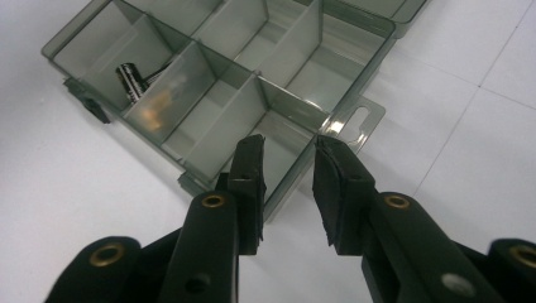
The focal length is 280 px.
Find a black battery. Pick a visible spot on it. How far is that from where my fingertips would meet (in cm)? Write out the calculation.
Where the fingertips would meet: pixel (289, 167), depth ≈ 11.2 cm
Black battery: pixel (129, 76), depth ≈ 18.2 cm
Ahead = object depth - fingertip depth = 18.2 - 11.2 = 7.0 cm
Right of the fingertips ≈ -10.0 cm
Down from the fingertips ≈ -5.7 cm
Straight-line distance = √(ahead² + right² + down²) = √(7.0² + (-10.0)² + (-5.7)²) = 13.5 cm
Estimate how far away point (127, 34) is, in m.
0.179
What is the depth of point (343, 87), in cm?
18.3
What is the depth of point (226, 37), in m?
0.187
